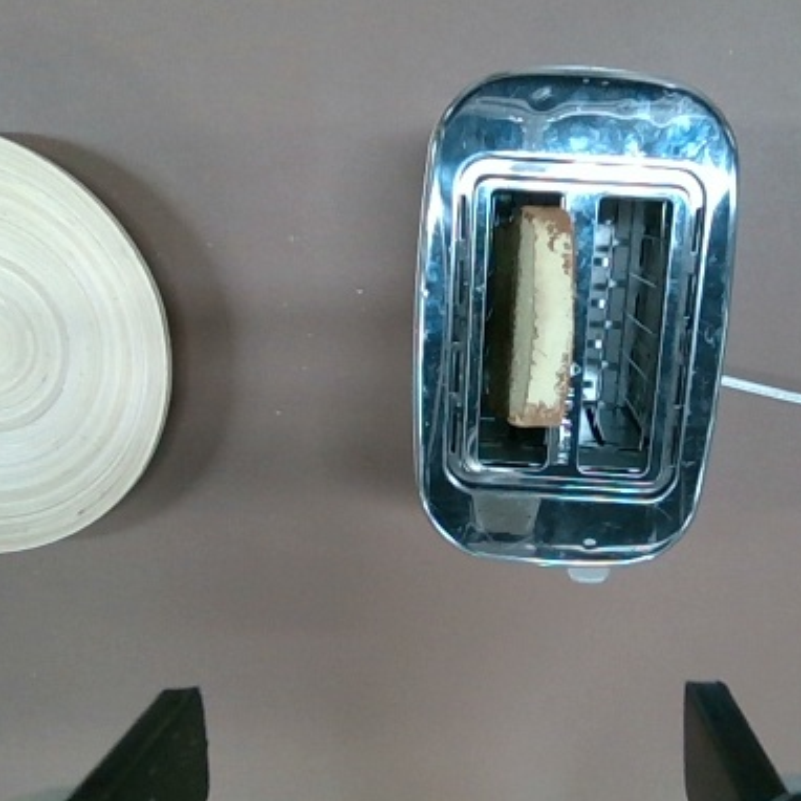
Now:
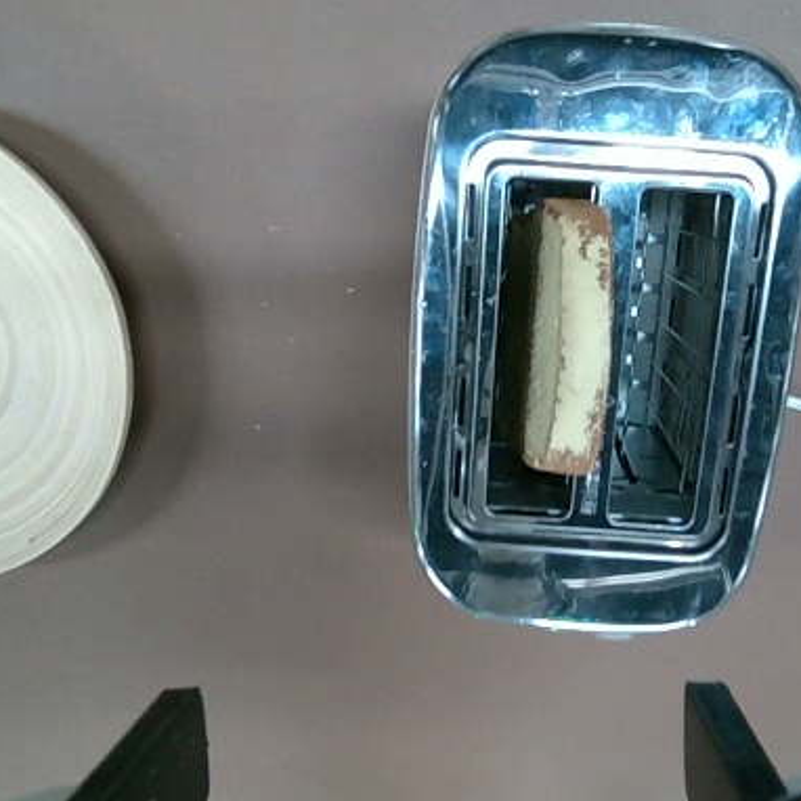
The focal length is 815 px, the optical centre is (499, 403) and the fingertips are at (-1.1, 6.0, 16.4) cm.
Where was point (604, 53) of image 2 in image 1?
[568, 90]
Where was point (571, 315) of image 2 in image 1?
[542, 295]
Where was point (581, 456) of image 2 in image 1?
[552, 408]
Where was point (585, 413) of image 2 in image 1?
[554, 372]
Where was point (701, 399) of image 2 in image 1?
[653, 369]
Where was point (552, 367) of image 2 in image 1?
[528, 338]
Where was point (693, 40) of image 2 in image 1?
[638, 79]
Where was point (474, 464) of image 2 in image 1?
[468, 425]
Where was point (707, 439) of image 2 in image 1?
[657, 400]
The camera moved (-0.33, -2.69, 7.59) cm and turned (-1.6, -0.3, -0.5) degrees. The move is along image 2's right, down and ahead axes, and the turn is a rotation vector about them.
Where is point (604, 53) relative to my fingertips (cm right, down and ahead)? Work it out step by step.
Match in image 1: (568, 90)
Lens distortion: small
Corrected for the turn = (568, 90) rotated by (1.6, 0.3, 0.5) degrees = (576, 64)
Parallax in x = 576 - 604 = -28 px
Pixels from centre = 576 - 499 = 77 px
Depth = (focal length * move right - pixels from centre * move ahead) / parallax = (815 * (-0.33) - 77 * 7.59) / (-28) = (-268.95 - 584.43) / (-28) = -853.38 / (-28) = 30.5 cm
Right of the camera = (x - centre x) * depth / focal length = (604 - 499) * 30.5 / 815 = 3.9 cm
Down from the camera = (y - centre y) * depth / focal length = (53 - 403) * 30.5 / 815 = -13.1 cm
Offset = (right, down, depth) - fingertips = (3.9, -13.1, 30.5) - (-1.1, 6.0, 16.4) = (5.0, -19.1, 14.1) cm
Between the fingers? no
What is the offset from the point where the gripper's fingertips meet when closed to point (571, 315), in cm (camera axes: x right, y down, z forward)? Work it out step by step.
Match in image 1: (542, 295)
Lens distortion: small
Corrected for the turn = (542, 295) rotated by (1.6, 0.3, 0.5) degrees = (548, 272)
Parallax in y = 272 - 315 = -43 px
Pixels from centre = 272 - 403 = -131 px
Depth = (focal length * move down - pixels from centre * move ahead) / parallax = (815 * (-2.69) - (-131) * 7.59) / (-43) = (-2192.35 - (-994.29)) / (-43) = -1198.06 / (-43) = 27.9 cm
Right of the camera = (x - centre x) * depth / focal length = (571 - 499) * 27.9 / 815 = 2.5 cm
Down from the camera = (y - centre y) * depth / focal length = (315 - 403) * 27.9 / 815 = -3.0 cm
Offset = (right, down, depth) - fingertips = (2.5, -3.0, 27.9) - (-1.1, 6.0, 16.4) = (3.6, -9.0, 11.5) cm
Between the fingers? no
